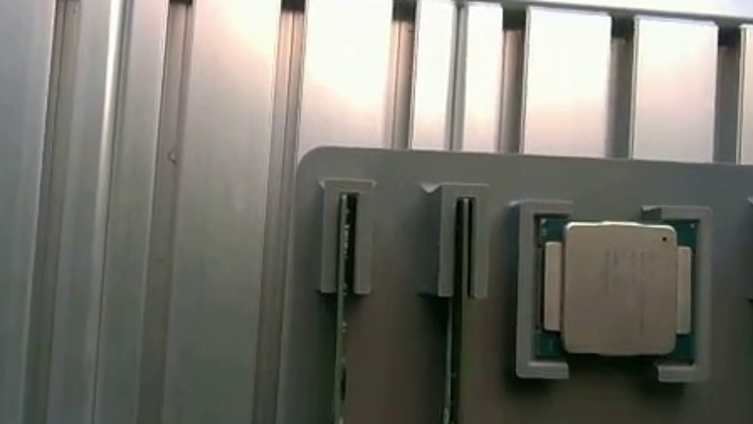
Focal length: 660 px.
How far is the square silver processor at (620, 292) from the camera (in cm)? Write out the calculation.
Actual size ≈ 4.3 cm
Edges: (620, 222), (620, 355)
Size in pixels = 355 − 222 = 133 px
Distance = focal length × actual size ÷ size in pixels = 660 × 4.3 ÷ 133 = 21.3 cm
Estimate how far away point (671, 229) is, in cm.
21.5
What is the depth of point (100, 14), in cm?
23.2
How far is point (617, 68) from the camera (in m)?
0.241
